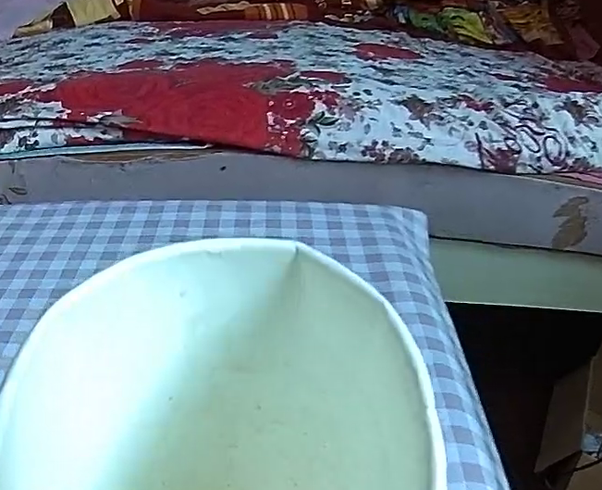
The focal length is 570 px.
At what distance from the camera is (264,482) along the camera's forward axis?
0.363 feet

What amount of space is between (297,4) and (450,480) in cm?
129.2

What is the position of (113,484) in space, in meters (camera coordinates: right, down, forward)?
(-0.034, 0.043, 0.092)

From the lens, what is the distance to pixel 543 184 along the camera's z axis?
0.66m

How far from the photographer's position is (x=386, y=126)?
63.9 cm

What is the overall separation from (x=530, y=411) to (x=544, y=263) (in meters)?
0.34

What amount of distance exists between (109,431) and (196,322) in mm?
24

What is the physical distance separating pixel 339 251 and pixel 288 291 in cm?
41.0

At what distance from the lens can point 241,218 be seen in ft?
1.78

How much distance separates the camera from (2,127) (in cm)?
60.3

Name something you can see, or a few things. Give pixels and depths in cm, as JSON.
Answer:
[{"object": "blue paper cup", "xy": [221, 485], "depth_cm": 11.1}, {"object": "bed", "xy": [258, 106], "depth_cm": 64.5}]

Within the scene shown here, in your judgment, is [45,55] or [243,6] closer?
[45,55]

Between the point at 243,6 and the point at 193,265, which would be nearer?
the point at 193,265

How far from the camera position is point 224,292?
0.313 feet

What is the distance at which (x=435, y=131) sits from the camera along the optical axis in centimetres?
64.6

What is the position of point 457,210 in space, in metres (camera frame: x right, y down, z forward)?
(0.189, -0.046, 0.673)

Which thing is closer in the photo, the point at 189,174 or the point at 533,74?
the point at 189,174

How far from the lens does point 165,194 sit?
63.5 cm
